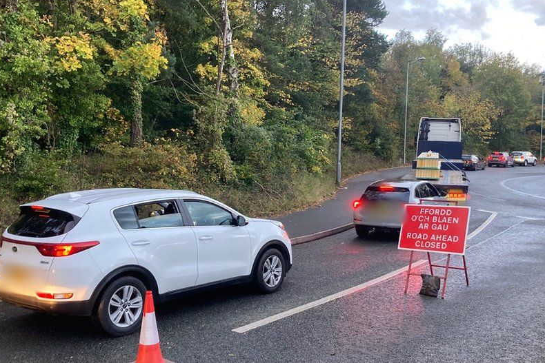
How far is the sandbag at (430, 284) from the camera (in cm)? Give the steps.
Opposite edges: (430, 274), (430, 297)
True size ≈ 32.9 cm
Apparent size = 297 - 274 = 23 px
Focal length ≈ 480 px
Distance = focal length * true size / apparent size = 480 * 32.9 / 23 = 686.6 cm
